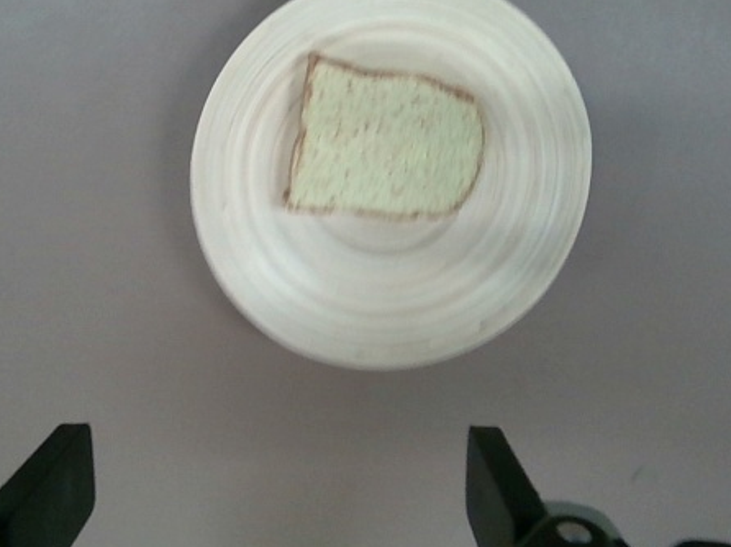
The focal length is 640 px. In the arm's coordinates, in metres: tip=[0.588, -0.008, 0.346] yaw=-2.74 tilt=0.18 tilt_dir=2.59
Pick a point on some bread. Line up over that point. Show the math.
Bread: at (389, 146)
Where the gripper would land: (260, 202)
Gap right in the image: about 0.098 m
Gap up in the image: about 0.043 m
Image right, in the arm's axes = (cos(yaw), sin(yaw)) = (cos(-2.74), sin(-2.74)) = (-0.920, -0.391)
Image up, in the arm's axes = (-sin(yaw), cos(yaw)) = (0.391, -0.920)
Move = gap right * image right + gap up * image up = 0.098 * (-0.920, -0.391) + 0.043 * (0.391, -0.920) = (-0.073, -0.078) m
New position = tip + move = (0.588, -0.008) + (-0.073, -0.078) = (0.515, -0.086) m
Length of the move = sqrt((-0.073)^2 + (-0.078)^2) = 0.107 m
Already lined up (within 0.02 m)? 0.107 >= 0.02, so no
